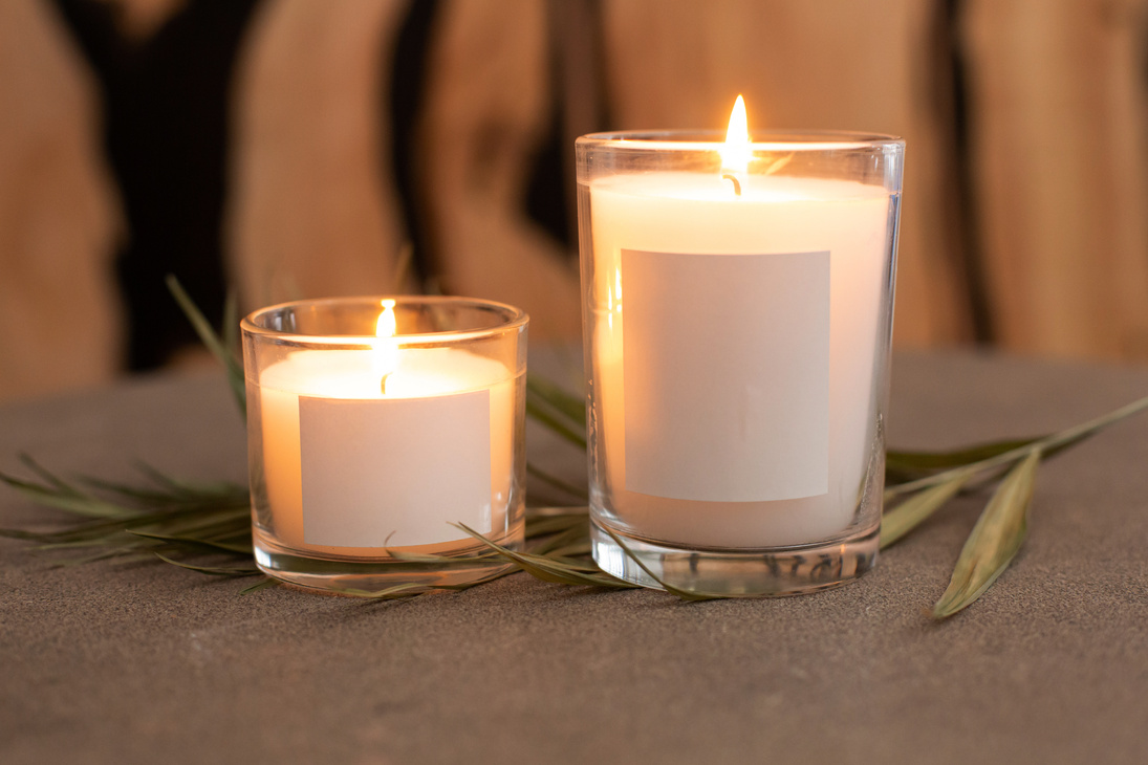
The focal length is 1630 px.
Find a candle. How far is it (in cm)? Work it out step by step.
Pixel: (736, 352)
Endpoints: (736, 593), (739, 97)
Size in the image = √((739 - 736)² + (593 - 97)²) = 496 px
Physical size ≈ 11.8 cm
Distance from the camera = focal length × physical size / size in the image = 1630 × 11.8 / 496 = 38.8 cm
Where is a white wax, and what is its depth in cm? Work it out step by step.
Pixel: (743, 234)
Endpoints: (743, 179), (753, 544)
Size in the image = √((753 - 743)² + (544 - 179)²) = 365 px
Physical size ≈ 8.7 cm
Distance from the camera = focal length × physical size / size in the image = 1630 × 8.7 / 365 = 38.9 cm
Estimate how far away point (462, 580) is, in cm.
40.1
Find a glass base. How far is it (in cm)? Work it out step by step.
Pixel: (737, 565)
Endpoints: (594, 560), (870, 567)
Size in the image = √((870 - 594)² + (567 - 560)²) = 276 px
Physical size ≈ 6.7 cm
Distance from the camera = focal length × physical size / size in the image = 1630 × 6.7 / 276 = 39.6 cm
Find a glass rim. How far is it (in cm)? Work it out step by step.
Pixel: (754, 141)
Endpoints: (576, 141), (904, 141)
Size in the image = 904 - 576 = 328 px
Physical size ≈ 8.5 cm
Distance from the camera = focal length × physical size / size in the image = 1630 × 8.5 / 328 = 42.2 cm
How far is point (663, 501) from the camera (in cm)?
39.3
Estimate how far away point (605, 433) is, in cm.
40.7
